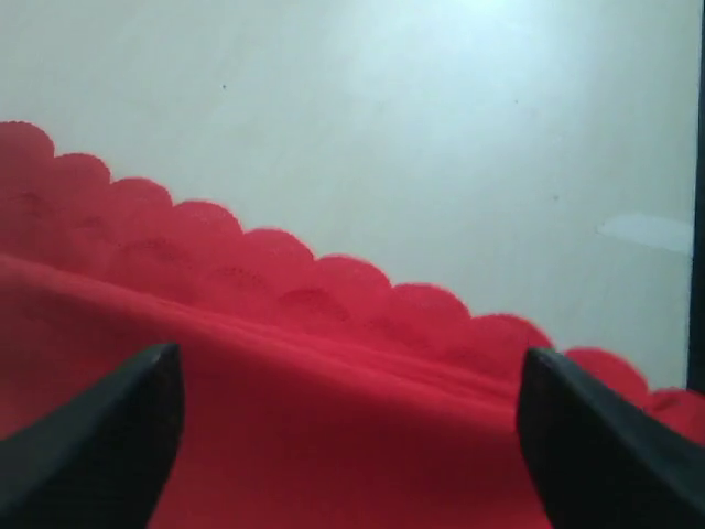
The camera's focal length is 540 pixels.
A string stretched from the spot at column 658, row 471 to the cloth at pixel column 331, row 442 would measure 15.5 cm.
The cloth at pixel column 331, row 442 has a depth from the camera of 21.2 cm.
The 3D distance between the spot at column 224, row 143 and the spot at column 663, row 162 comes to 22.2 cm.
